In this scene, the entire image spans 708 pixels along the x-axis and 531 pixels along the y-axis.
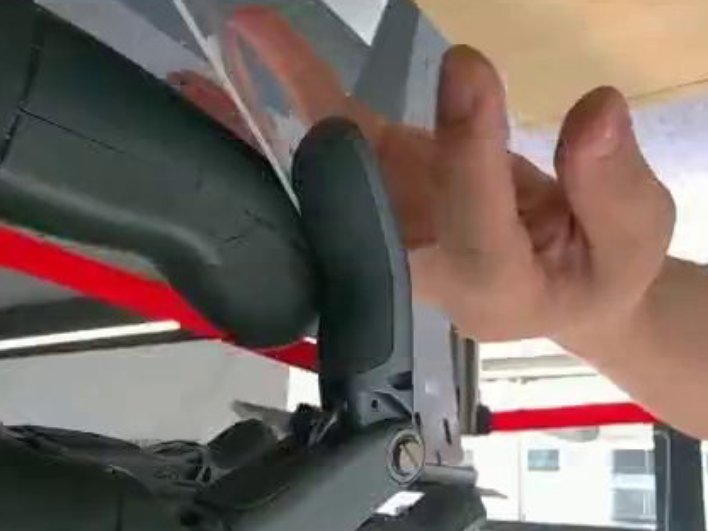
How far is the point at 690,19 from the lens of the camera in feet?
1.56

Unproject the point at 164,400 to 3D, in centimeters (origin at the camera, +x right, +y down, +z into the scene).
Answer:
(-97.1, 69.5, 374.1)

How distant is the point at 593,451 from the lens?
11.611 feet

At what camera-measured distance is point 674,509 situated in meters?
3.03

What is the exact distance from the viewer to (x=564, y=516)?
350.4 centimetres

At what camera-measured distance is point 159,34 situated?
1841 mm

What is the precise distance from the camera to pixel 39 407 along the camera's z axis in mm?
4198

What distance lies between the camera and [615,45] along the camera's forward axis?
50.2cm

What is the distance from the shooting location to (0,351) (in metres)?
4.54

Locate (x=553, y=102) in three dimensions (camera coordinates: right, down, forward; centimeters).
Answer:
(15.2, -12.3, 56.8)

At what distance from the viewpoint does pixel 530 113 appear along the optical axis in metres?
0.58
